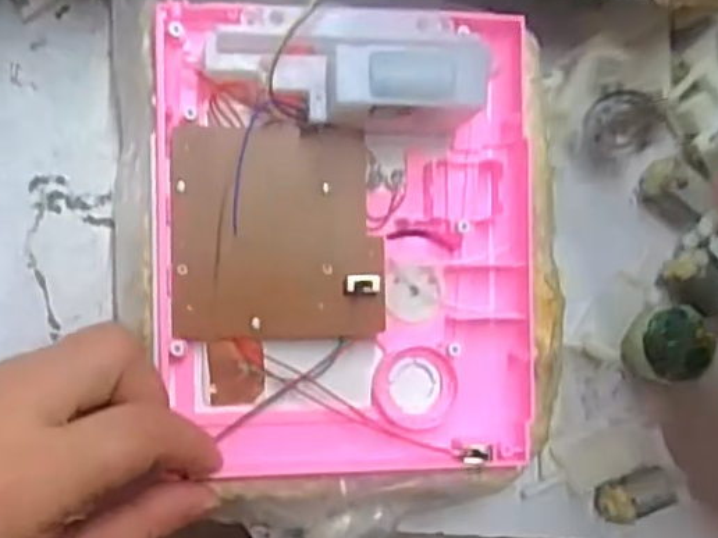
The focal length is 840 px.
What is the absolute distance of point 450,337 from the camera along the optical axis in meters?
0.312

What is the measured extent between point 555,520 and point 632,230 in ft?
0.417

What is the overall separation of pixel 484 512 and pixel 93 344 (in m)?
0.180

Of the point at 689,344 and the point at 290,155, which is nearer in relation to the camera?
the point at 290,155

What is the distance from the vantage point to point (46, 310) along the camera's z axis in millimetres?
315

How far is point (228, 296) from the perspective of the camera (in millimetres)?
291

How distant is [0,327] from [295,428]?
0.392 feet

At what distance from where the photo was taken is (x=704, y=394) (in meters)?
0.363

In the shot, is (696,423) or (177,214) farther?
(696,423)

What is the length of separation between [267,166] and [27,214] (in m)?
0.098

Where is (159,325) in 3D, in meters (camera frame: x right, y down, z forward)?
(-0.069, 0.020, 0.284)

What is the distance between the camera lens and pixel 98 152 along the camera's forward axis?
322mm

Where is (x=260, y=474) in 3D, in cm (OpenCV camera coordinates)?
(-3.5, 7.3, 29.3)

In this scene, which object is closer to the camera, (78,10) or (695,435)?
(78,10)

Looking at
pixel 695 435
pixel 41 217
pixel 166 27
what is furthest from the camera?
pixel 695 435

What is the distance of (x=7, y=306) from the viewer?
31.2 cm

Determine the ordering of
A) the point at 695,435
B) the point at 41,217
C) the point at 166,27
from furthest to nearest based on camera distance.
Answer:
the point at 695,435 → the point at 41,217 → the point at 166,27

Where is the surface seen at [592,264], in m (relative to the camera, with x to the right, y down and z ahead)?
(0.100, -0.002, 0.364)

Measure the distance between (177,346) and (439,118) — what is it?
0.119 m

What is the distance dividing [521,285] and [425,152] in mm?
61

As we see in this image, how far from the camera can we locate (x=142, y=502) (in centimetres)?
27.0

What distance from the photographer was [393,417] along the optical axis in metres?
0.307

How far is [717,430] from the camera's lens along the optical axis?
0.366 metres
